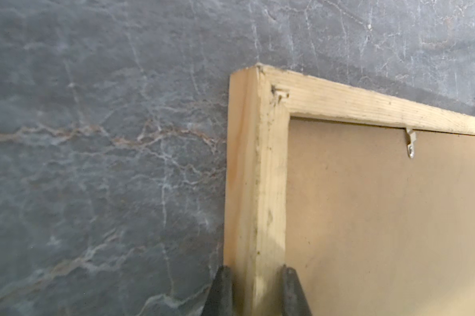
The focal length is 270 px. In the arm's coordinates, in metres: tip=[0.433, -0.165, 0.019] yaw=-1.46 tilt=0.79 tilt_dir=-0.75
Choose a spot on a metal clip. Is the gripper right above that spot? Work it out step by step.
Metal clip: pixel (410, 132)
Going straight down, the gripper lands at: (256, 281)
Offset right in the image ≈ 0.122 m
Offset up in the image ≈ 0.049 m
Image right, in the arm's axes = (cos(yaw), sin(yaw)) = (cos(-1.46), sin(-1.46)) = (0.111, -0.994)
Image up, in the arm's axes = (-sin(yaw), cos(yaw)) = (0.994, 0.111)
Move = offset right × image right + offset up × image up = 0.122 × (0.111, -0.994) + 0.049 × (0.994, 0.111) = (0.062, -0.116) m
New position = tip + move = (0.433, -0.165) + (0.062, -0.116) = (0.495, -0.281) m
Distance to move = √(0.062² + (-0.116)²) = 0.132 m
Lined up (within 0.02 m)? 0.132 ≥ 0.02, so no
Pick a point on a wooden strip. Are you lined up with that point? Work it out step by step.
Wooden strip: pixel (319, 99)
Going straight down, the gripper lands at: (256, 281)
Offset right in the image ≈ 0.029 m
Offset up in the image ≈ 0.061 m
Image right, in the arm's axes = (cos(yaw), sin(yaw)) = (cos(-1.46), sin(-1.46)) = (0.111, -0.994)
Image up, in the arm's axes = (-sin(yaw), cos(yaw)) = (0.994, 0.111)
Move = offset right × image right + offset up × image up = 0.029 × (0.111, -0.994) + 0.061 × (0.994, 0.111) = (0.064, -0.022) m
New position = tip + move = (0.433, -0.165) + (0.064, -0.022) = (0.497, -0.187) m
Distance to move = √(0.064² + (-0.022)²) = 0.068 m
Lined up (within 0.02 m)? 0.068 ≥ 0.02, so no
